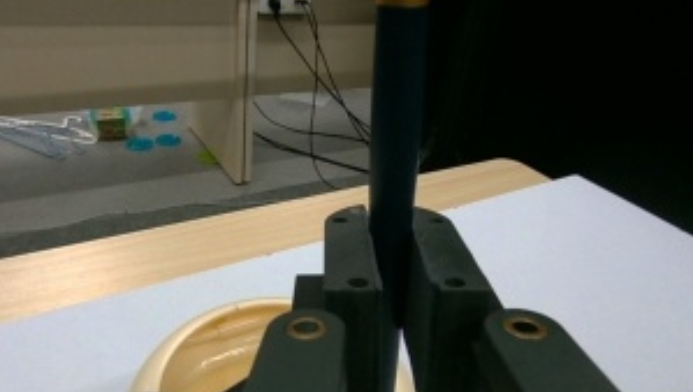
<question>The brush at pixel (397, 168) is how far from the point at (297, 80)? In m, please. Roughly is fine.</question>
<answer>1.6</answer>
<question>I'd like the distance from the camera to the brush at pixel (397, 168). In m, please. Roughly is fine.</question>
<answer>0.1</answer>
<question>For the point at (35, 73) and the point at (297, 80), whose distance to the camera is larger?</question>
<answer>point at (297, 80)</answer>
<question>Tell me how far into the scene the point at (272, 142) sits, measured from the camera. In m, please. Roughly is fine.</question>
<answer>2.1</answer>
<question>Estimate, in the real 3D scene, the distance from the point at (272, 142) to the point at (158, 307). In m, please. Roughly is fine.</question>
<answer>1.8</answer>
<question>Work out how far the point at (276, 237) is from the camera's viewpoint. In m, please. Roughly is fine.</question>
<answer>0.4</answer>
